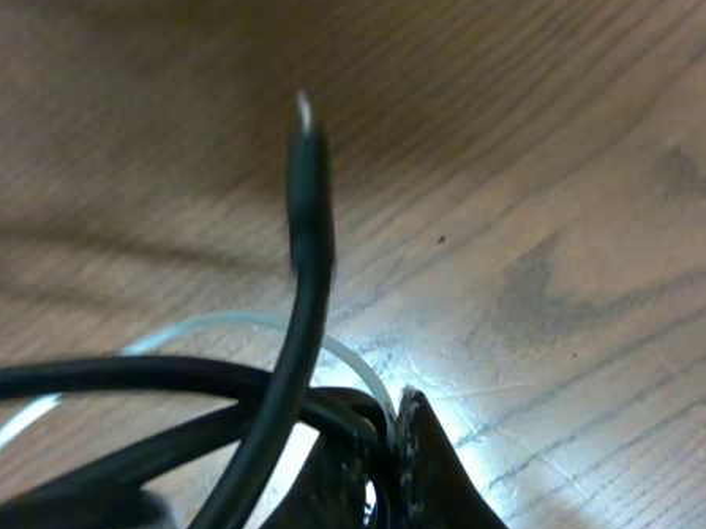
How much distance lies between the spot at column 87, row 26 and the spot at column 689, row 349, point to point?
[A] 25.8cm [B] 8.9cm [C] 18.1cm [D] 12.7cm
A
What distance is the spot at column 270, row 243 from the camera at?
[A] 19.2cm [B] 11.7cm [C] 7.1cm
A
Measure how far the spot at column 550, row 122 and the spot at column 542, row 27 are from each other.
[A] 2.1cm [B] 9.5cm [C] 5.7cm [D] 3.5cm
D
Report the depth value at the spot at column 670, row 40.
[A] 18.6cm [B] 40.9cm
A
Camera distance of the spot at column 689, row 349?
[A] 30.6cm [B] 19.9cm
B
